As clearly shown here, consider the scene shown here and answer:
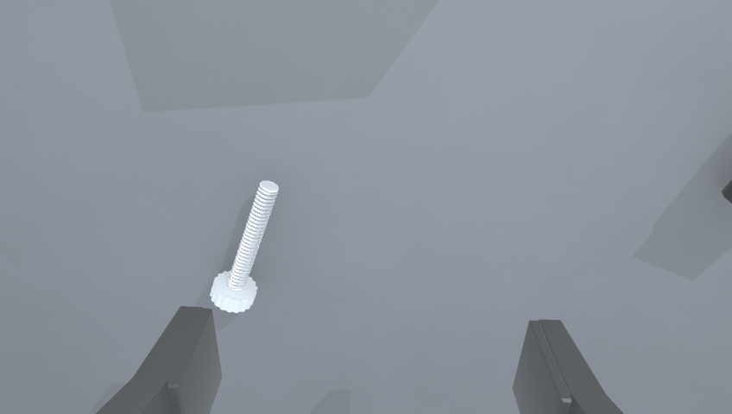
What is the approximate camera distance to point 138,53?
0.134m

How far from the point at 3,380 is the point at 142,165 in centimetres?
12.5

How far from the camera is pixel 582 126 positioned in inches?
5.51

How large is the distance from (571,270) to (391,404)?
90 mm

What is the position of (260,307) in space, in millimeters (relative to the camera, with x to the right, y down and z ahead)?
(-38, 36, 177)

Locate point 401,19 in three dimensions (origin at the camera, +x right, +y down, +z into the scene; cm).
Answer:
(0.9, -4.8, 12.8)

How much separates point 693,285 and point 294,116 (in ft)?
0.468

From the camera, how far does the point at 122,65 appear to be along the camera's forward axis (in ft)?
0.446

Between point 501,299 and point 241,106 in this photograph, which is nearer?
point 241,106

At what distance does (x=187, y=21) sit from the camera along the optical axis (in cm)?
12.9

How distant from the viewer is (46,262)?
17.0 cm

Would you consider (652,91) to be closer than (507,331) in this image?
Yes

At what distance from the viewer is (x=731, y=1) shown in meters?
0.123

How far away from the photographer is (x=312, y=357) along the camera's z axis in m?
0.188

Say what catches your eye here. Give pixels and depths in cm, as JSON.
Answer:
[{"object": "bolt", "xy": [236, 282], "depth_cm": 15.9}]

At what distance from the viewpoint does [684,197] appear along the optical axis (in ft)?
0.492

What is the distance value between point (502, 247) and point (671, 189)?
0.052m

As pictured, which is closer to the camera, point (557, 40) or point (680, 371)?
point (557, 40)
